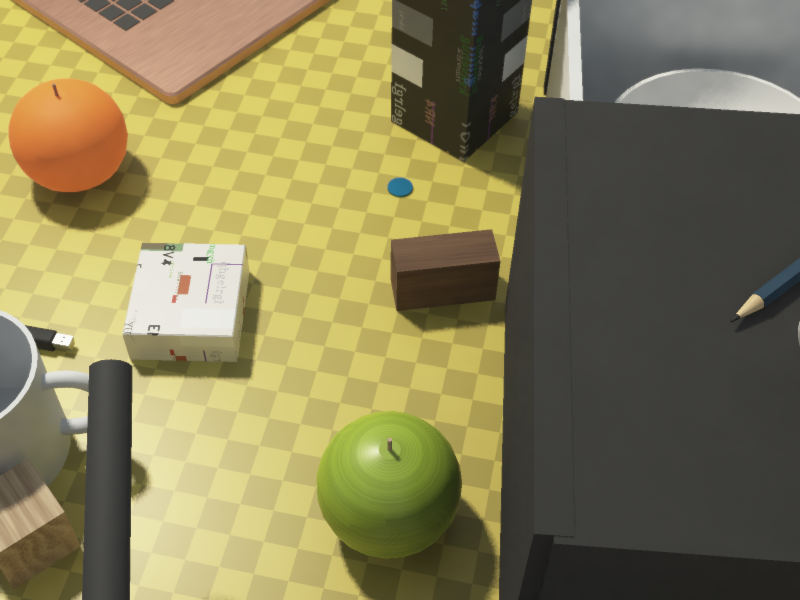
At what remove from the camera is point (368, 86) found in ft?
2.981

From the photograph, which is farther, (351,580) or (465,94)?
(465,94)

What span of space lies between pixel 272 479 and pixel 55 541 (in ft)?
0.429

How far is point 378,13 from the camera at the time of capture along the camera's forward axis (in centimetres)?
96.8

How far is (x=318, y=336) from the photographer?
2.465 ft

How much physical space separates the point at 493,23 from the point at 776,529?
0.434m

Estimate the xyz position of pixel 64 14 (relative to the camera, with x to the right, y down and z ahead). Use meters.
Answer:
(-0.284, -0.241, 0.942)

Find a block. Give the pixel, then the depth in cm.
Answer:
[444,269], 73.8 cm

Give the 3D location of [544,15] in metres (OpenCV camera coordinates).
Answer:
(0.126, -0.247, 0.969)

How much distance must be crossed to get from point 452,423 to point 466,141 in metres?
0.237

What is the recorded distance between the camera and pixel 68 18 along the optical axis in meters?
0.939

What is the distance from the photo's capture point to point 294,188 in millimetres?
836

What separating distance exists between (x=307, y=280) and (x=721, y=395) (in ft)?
1.160

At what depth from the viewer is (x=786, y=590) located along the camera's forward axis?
18.67 inches

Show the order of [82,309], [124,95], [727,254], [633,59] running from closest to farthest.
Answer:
1. [727,254]
2. [82,309]
3. [633,59]
4. [124,95]

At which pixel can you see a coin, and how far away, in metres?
(400, 187), 0.836 metres

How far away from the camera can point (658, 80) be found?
0.812 meters

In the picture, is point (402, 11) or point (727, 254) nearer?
point (727, 254)

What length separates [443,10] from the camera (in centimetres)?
76.4
